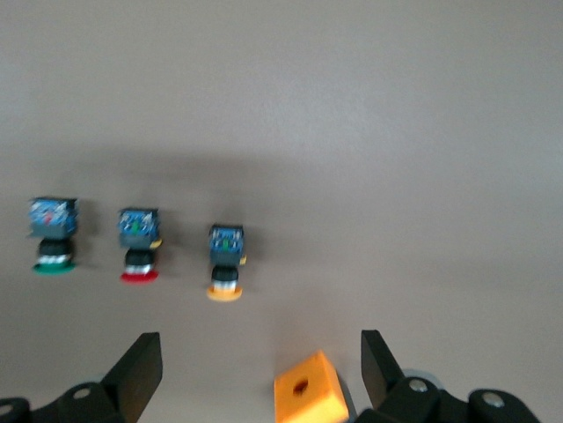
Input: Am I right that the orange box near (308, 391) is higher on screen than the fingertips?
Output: no
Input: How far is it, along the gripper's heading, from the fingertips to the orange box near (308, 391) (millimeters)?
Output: 188 millimeters
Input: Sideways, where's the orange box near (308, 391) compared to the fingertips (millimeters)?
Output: 40 millimeters to the right
